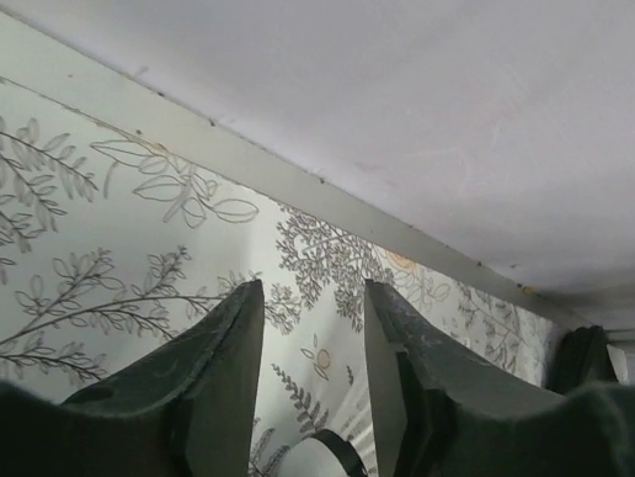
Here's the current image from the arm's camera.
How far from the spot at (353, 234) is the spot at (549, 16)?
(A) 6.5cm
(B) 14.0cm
(B)
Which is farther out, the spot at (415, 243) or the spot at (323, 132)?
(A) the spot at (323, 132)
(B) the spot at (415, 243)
(B)
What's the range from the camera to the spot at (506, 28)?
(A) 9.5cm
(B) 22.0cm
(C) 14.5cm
(C)
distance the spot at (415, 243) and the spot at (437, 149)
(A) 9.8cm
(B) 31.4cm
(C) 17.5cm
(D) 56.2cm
(A)
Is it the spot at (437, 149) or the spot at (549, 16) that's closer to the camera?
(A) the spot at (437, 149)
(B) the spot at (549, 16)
(B)
